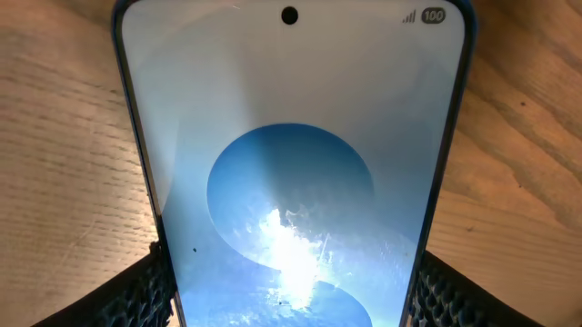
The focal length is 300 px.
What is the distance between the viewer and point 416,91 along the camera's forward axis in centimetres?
6.5

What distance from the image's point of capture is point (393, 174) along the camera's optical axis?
0.073 m

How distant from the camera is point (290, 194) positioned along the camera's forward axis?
0.075 metres

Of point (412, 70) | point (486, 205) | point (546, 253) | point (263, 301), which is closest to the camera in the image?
point (412, 70)

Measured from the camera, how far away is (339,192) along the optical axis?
0.075m

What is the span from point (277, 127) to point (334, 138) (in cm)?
1.3

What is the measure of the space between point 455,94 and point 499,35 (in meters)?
0.044

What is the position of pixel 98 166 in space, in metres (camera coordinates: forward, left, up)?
(0.093, 0.062, -0.001)

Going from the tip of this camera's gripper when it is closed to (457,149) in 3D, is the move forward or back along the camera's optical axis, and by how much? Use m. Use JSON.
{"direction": "forward", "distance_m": 0.020}

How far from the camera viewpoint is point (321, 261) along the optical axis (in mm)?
82

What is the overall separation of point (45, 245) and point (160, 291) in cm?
5.6

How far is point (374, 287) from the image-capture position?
0.282 feet

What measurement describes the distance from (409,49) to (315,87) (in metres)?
0.021

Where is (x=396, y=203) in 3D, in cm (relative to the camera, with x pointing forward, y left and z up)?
(7.6, -2.6, -1.0)

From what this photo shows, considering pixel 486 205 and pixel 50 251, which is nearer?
pixel 50 251

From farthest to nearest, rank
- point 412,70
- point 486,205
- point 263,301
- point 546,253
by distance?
point 546,253, point 486,205, point 263,301, point 412,70

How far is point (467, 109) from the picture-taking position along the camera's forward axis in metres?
0.106

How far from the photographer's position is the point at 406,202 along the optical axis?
76 millimetres

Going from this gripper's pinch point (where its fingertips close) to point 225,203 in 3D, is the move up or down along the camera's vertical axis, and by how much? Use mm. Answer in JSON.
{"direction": "up", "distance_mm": 23}

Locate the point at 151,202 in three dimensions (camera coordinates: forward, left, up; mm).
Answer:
(79, 38, -10)

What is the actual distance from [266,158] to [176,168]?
23mm

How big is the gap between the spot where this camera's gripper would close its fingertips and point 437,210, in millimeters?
77

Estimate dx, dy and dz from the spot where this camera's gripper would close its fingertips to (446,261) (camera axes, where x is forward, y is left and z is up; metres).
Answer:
(0.062, -0.083, -0.018)

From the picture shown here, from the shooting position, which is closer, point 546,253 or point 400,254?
point 400,254

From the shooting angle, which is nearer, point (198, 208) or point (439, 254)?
point (198, 208)

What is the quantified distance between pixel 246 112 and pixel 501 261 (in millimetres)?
178

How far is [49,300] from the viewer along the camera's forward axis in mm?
122
